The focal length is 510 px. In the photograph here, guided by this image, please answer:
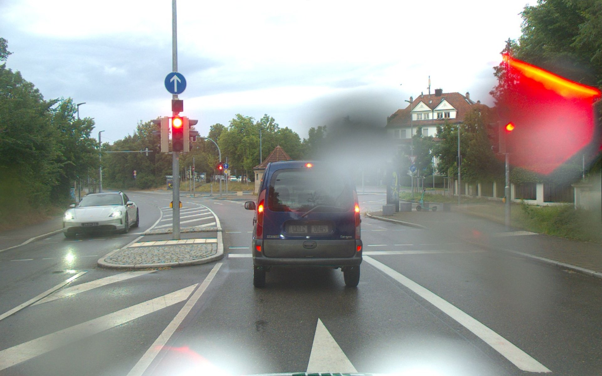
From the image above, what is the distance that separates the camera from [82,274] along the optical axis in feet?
29.9

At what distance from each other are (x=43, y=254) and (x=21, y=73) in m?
53.4

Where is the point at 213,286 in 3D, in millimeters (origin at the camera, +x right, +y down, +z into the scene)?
(-1387, 1449, 7549)

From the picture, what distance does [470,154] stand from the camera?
4488 cm

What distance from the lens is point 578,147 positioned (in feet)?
54.7

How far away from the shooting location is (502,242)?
12.3 meters

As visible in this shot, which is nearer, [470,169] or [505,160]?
[505,160]

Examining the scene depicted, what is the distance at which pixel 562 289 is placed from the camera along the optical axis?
24.2ft

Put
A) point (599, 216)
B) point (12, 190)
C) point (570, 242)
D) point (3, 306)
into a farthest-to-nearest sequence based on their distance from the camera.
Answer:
point (12, 190) > point (599, 216) > point (570, 242) > point (3, 306)

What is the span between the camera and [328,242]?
7.07 m

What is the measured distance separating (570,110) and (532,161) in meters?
24.6

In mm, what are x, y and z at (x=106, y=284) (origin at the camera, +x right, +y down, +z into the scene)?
(-3137, 1502, 7977)

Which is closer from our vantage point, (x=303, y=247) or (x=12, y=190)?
(x=303, y=247)

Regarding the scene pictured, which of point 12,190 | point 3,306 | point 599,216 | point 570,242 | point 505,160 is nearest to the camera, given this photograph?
point 3,306

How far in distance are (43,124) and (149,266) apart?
679 inches

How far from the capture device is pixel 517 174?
38478 mm

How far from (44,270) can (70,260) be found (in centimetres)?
124

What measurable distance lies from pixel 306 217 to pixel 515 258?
18.1 feet

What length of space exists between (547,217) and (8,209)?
22.1m

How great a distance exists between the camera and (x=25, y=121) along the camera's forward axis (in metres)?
21.5

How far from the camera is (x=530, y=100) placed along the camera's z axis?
17005 millimetres

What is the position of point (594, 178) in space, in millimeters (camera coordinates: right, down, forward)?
(8724, -180, 15340)

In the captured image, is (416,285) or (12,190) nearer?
(416,285)
